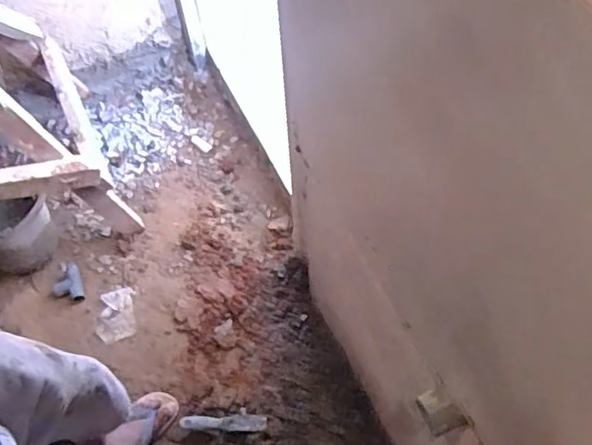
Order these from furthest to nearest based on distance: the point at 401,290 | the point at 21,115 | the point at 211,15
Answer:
the point at 211,15
the point at 21,115
the point at 401,290

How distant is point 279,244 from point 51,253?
0.604 m

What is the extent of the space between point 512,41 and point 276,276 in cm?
121.8

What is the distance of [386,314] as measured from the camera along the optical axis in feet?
2.926

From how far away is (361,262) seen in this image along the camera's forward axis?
0.890 metres

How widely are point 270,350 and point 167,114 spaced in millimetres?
852

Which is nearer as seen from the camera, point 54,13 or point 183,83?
point 54,13

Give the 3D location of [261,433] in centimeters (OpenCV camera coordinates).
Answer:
(-7.6, 46.9, 129.1)

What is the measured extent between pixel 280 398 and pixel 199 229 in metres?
0.517

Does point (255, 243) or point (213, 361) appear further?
point (255, 243)

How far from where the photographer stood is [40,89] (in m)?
1.736

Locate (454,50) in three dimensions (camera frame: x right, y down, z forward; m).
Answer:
(0.102, -0.111, 0.379)

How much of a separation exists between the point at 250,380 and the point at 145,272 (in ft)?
1.342

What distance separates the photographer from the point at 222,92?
5.944ft

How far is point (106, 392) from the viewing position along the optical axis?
929 millimetres

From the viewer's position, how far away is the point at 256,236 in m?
1.570

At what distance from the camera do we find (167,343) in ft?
4.680

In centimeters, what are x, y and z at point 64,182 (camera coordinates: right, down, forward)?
(-50.0, -8.5, 126.9)

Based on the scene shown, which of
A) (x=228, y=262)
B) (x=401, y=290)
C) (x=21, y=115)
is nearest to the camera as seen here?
(x=401, y=290)

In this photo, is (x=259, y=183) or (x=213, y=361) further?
(x=259, y=183)

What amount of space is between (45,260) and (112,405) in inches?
28.41

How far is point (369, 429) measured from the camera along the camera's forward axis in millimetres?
1282

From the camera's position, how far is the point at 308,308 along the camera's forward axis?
145.9 centimetres
